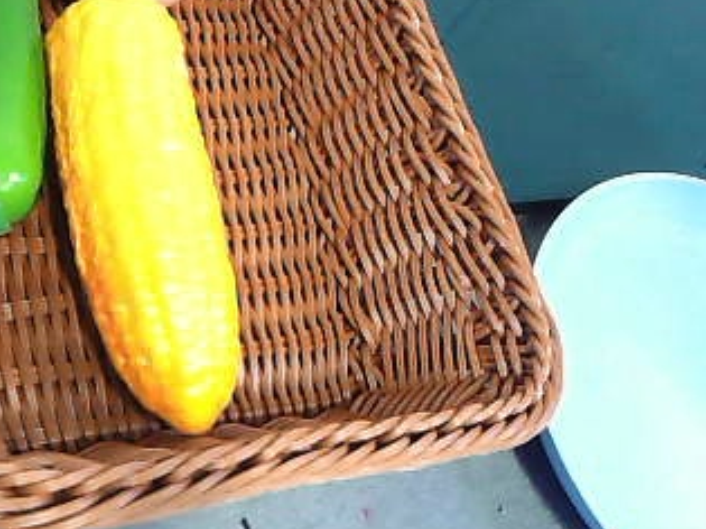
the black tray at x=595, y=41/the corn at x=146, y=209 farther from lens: The black tray.
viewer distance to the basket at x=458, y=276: 33.2 centimetres.
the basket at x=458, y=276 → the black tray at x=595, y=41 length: 22.5 centimetres.
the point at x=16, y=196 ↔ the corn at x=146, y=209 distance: 3.8 centimetres.
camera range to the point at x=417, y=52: 35.4 centimetres.
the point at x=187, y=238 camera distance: 28.5 centimetres.
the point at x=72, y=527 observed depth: 22.1 centimetres.
